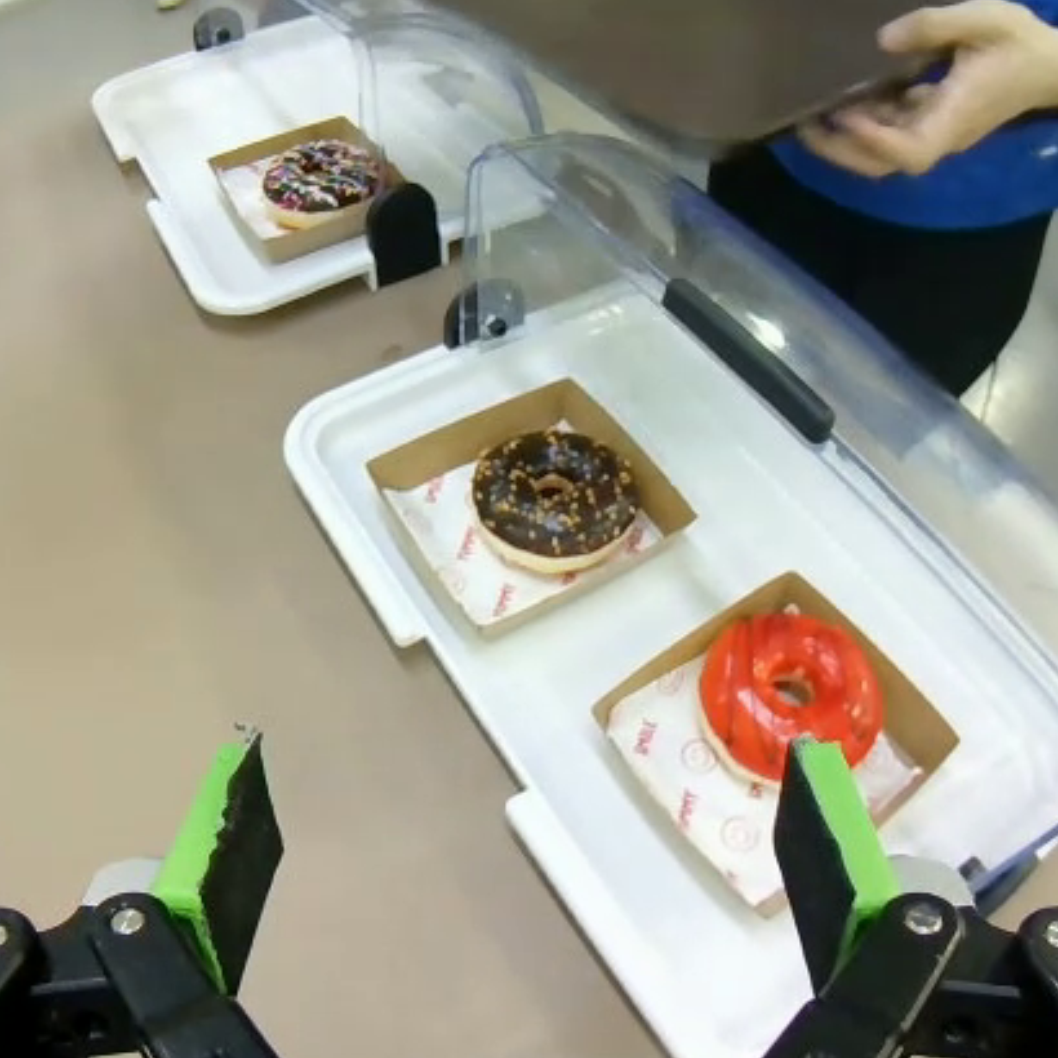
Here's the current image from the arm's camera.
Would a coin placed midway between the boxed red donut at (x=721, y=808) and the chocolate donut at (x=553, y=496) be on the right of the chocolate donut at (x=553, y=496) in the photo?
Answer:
yes
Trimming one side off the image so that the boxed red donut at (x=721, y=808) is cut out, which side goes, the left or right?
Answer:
right
